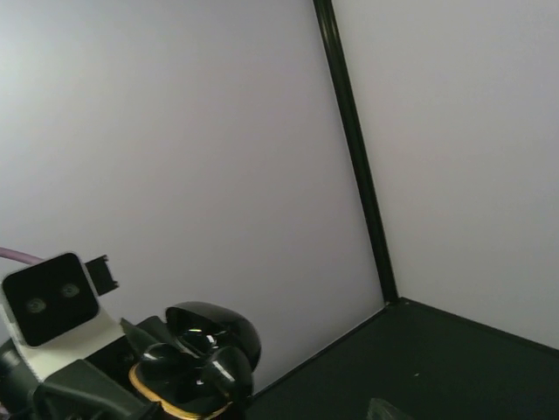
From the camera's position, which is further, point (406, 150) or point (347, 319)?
point (347, 319)

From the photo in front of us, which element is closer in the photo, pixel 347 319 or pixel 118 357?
pixel 118 357

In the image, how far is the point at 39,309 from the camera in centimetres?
18.8

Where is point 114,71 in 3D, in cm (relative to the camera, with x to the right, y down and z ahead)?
(-28.5, -23.9, 63.5)

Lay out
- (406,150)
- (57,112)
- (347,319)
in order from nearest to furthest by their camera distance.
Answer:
1. (57,112)
2. (406,150)
3. (347,319)

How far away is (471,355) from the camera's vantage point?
733mm

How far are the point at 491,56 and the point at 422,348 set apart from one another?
553 mm

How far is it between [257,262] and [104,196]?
0.34m

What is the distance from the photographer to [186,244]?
731 millimetres

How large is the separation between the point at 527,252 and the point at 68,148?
0.80 metres

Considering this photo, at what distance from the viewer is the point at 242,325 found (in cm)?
13.9

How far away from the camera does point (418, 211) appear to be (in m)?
0.85

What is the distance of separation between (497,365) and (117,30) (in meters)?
0.89

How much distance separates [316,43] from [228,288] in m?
0.58

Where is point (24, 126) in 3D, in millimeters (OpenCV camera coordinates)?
(-403, -132, 570)

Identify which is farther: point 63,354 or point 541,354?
point 541,354

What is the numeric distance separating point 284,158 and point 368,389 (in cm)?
49.0

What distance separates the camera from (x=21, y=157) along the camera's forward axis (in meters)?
0.57

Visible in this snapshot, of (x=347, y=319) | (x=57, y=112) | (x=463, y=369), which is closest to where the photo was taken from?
(x=57, y=112)

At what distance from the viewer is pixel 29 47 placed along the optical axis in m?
0.56

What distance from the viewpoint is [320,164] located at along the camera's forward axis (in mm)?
889

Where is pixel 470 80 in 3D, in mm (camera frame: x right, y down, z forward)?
(318, -217, 649)

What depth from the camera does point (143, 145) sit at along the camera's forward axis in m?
0.67
